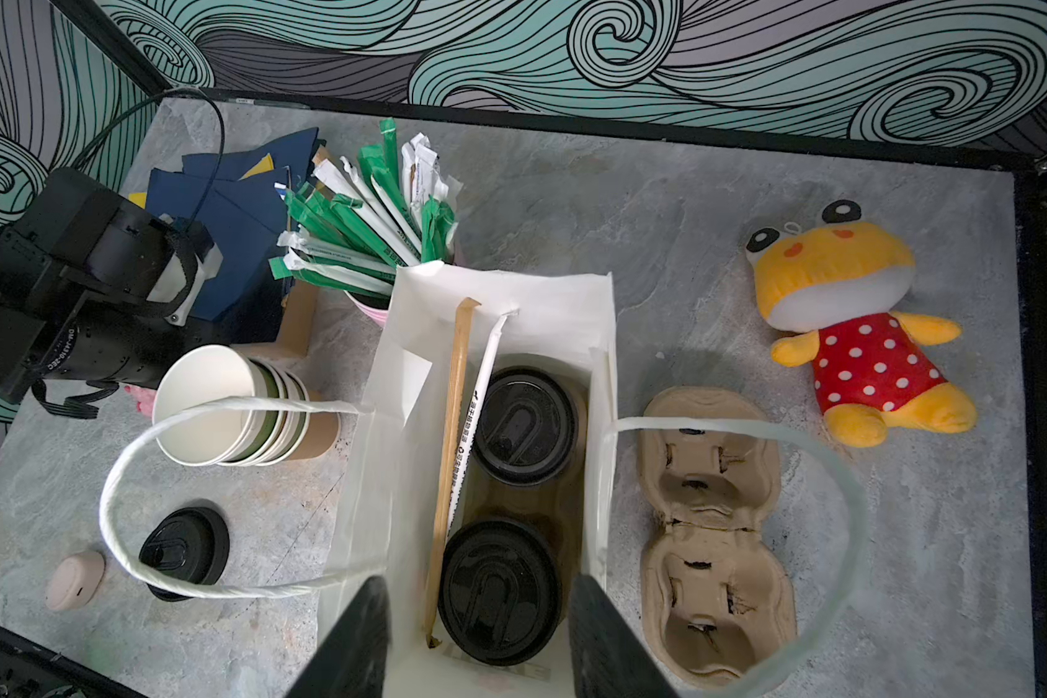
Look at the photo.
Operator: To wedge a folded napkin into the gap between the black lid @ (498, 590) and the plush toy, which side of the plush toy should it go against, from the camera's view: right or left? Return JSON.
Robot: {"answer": "left"}
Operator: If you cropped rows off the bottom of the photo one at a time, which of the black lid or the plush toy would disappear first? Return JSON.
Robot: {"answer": "the black lid"}
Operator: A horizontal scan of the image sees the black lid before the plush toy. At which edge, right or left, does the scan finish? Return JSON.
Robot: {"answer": "right"}
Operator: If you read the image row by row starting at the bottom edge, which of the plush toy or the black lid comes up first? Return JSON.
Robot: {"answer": "the black lid"}
